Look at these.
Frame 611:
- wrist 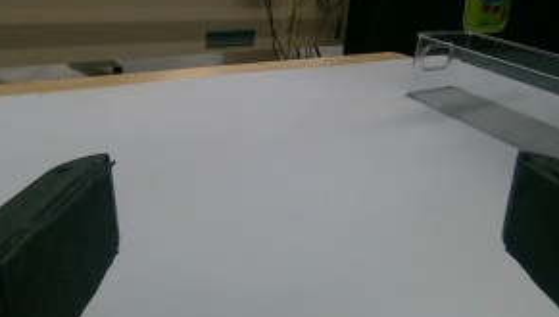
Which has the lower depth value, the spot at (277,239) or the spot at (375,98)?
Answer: the spot at (277,239)
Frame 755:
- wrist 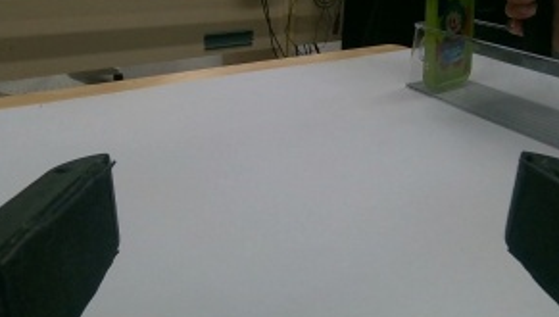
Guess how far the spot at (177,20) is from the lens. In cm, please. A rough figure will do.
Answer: around 148 cm
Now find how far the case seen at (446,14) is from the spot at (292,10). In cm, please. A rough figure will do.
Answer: around 135 cm
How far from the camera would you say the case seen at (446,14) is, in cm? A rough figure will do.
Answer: around 46 cm
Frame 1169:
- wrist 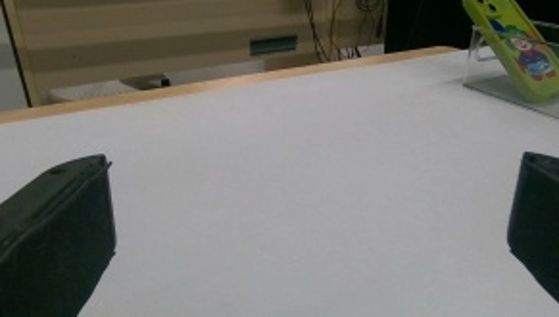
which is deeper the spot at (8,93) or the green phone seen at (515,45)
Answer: the spot at (8,93)
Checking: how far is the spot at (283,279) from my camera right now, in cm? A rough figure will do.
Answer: around 23 cm
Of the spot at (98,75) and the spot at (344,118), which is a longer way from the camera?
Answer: the spot at (98,75)
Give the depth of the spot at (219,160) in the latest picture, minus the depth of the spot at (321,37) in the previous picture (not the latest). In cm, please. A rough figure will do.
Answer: -151 cm
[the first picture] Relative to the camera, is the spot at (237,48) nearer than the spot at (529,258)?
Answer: nope
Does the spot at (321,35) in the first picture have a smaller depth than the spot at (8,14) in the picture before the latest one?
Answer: nope
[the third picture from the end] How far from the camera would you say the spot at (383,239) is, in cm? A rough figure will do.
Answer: around 26 cm
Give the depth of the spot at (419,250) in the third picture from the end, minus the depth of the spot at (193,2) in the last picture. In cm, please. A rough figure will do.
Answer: -120 cm
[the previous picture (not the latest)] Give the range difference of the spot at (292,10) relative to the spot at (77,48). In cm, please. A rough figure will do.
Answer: around 37 cm
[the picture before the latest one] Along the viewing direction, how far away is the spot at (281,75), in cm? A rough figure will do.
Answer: around 51 cm
